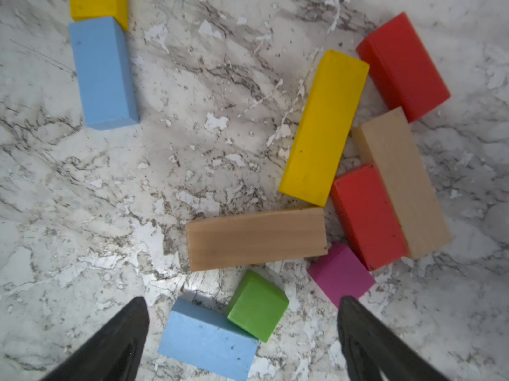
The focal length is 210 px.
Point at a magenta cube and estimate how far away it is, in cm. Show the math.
Location: (340, 274)
Edge pixels: (322, 291), (359, 260)
Size in the image = √((359 - 322)² + (291 - 260)²) = 48 px
Actual size ≈ 3.0 cm
Distance from the camera = focal length × actual size / size in the image = 210 × 3.0 / 48 = 13.1 cm
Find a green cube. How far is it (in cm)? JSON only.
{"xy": [257, 305], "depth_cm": 13.9}
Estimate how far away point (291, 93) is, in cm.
15.1
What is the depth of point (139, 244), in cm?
15.1
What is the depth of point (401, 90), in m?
0.138
